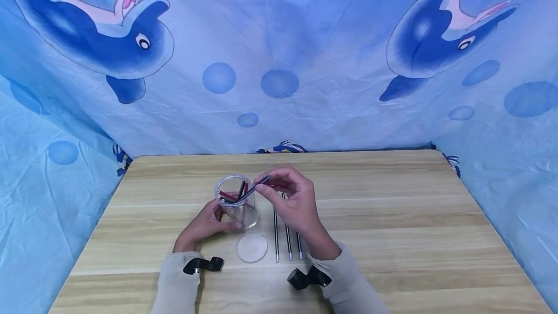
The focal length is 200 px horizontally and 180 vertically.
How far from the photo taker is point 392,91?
49.0 centimetres

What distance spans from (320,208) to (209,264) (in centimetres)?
30.0

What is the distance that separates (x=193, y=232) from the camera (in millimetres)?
422

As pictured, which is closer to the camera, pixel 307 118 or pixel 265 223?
pixel 265 223

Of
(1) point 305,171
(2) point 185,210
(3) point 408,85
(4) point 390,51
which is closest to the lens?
(4) point 390,51

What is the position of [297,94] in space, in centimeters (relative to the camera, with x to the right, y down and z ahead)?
(3.3, -16.8, 49.5)

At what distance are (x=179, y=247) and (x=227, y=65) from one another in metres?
0.428

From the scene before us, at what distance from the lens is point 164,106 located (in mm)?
486

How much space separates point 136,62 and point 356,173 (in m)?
0.607

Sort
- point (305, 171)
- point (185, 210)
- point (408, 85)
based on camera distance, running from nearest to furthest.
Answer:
point (408, 85)
point (185, 210)
point (305, 171)

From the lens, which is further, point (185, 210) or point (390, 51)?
point (185, 210)

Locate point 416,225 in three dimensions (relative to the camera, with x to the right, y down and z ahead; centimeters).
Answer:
(33.9, 19.6, 51.8)

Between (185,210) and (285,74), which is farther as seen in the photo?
(185,210)

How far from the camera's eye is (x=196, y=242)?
0.435 metres

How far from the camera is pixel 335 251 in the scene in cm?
31.6

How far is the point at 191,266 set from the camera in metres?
0.402

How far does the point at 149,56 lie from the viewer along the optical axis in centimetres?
38.2

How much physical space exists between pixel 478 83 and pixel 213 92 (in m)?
0.672

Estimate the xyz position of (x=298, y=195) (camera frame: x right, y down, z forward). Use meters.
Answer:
(0.023, 0.068, 0.315)

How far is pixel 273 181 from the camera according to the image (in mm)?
359

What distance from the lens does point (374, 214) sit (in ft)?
1.751

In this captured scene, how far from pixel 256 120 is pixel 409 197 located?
0.487 meters

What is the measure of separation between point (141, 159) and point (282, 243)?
53.0 cm
